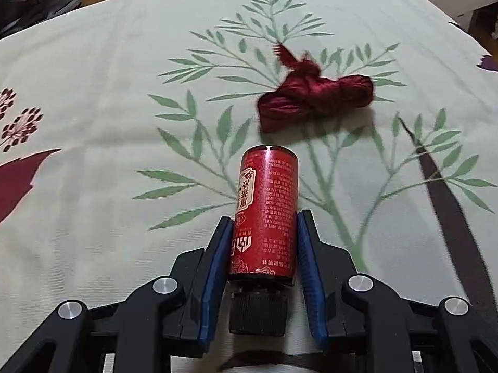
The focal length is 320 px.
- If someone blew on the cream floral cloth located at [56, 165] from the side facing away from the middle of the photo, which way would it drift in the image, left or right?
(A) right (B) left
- (A)
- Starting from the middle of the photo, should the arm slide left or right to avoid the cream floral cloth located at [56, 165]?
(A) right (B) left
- (A)
